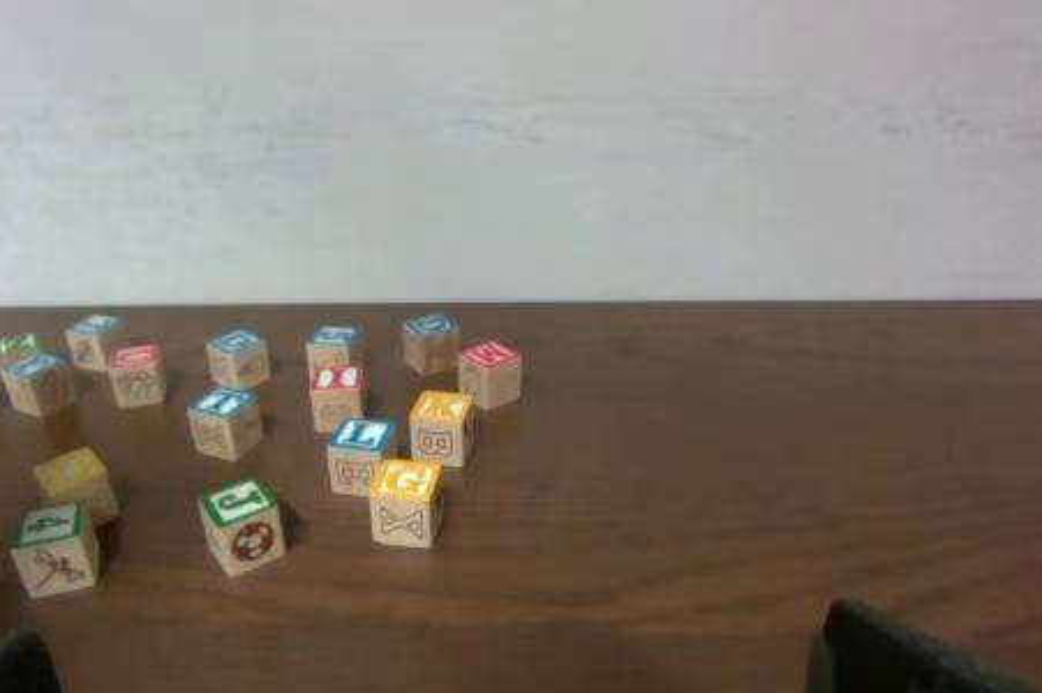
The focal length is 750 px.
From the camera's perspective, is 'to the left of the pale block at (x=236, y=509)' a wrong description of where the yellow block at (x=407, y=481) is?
yes
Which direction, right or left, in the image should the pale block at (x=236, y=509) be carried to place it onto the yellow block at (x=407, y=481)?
right
